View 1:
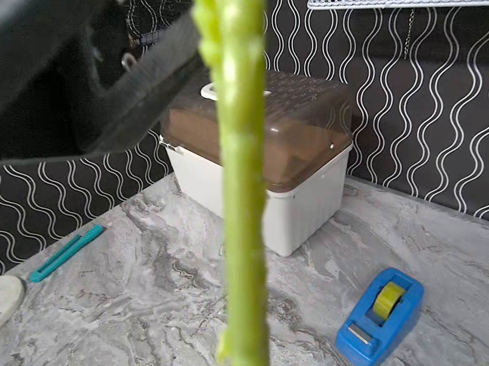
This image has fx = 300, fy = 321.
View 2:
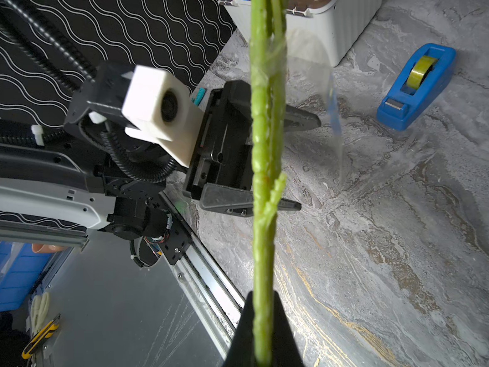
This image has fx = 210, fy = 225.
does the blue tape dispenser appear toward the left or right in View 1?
right
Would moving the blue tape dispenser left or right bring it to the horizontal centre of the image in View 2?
left
